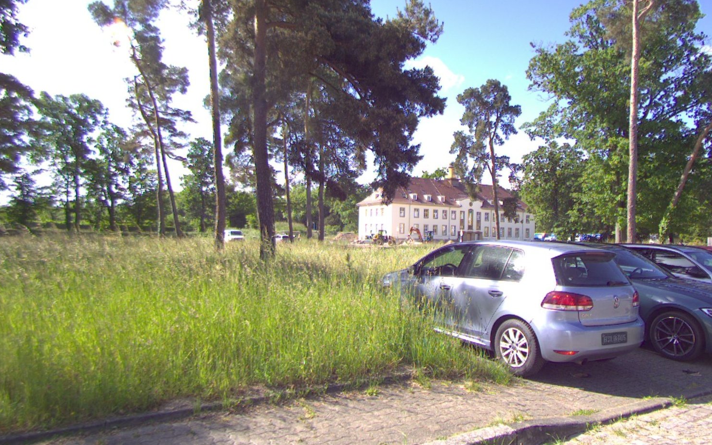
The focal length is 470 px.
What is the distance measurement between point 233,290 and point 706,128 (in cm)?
5460

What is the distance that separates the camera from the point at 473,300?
19.0 ft

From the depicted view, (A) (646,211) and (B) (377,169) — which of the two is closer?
(B) (377,169)

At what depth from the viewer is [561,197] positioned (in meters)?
75.0

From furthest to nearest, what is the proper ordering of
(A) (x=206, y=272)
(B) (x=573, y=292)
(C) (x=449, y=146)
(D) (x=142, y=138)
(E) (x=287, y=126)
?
(C) (x=449, y=146) > (D) (x=142, y=138) > (E) (x=287, y=126) > (B) (x=573, y=292) > (A) (x=206, y=272)

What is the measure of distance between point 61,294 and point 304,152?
10.3 metres

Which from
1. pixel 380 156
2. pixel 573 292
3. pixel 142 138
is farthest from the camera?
pixel 142 138

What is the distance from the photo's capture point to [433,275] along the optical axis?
5373 millimetres

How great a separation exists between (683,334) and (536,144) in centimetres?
7570

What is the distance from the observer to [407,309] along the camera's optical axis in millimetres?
5598

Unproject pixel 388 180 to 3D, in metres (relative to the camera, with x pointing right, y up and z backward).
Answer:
(0.73, 0.88, -10.35)

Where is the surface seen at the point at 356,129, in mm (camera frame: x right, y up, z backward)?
(34, 2278, -12205)

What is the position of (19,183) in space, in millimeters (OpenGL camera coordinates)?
(-54870, 6140, -80321)

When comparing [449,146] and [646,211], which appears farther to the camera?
[449,146]

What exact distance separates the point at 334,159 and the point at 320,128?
45.1 meters

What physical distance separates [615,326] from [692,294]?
1.92 meters

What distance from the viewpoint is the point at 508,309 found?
17.9 ft

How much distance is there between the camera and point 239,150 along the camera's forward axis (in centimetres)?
933

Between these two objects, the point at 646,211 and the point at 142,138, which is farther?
the point at 142,138

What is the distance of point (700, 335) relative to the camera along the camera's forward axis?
586 cm

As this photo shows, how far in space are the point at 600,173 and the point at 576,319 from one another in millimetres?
53159

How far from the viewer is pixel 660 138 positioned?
48.6 metres

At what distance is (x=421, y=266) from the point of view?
5.86m
